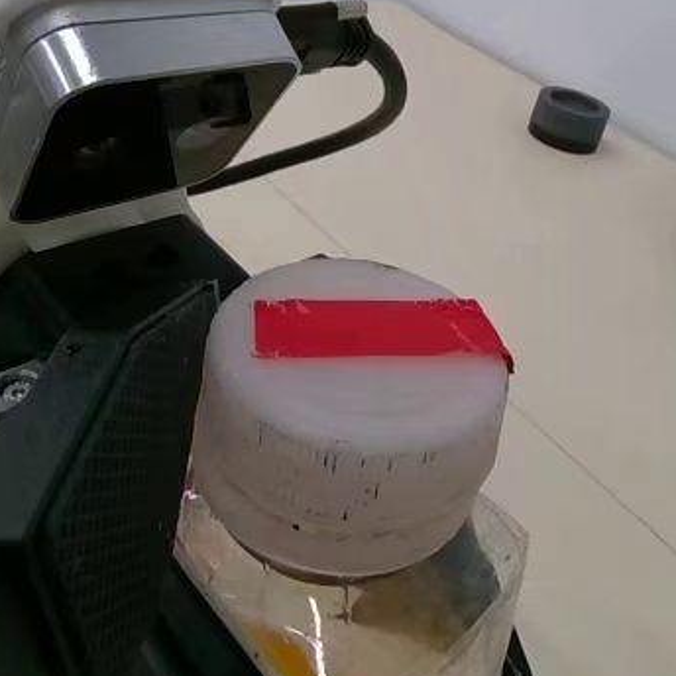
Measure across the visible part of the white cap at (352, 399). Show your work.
True size ≈ 4.4 cm
Edges: (327, 574), (372, 263)
Size in the image = √((372 - 327)² + (574 - 263)²) = 314 px
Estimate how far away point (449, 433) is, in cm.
9.3
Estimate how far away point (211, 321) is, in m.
0.10
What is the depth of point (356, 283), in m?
0.12
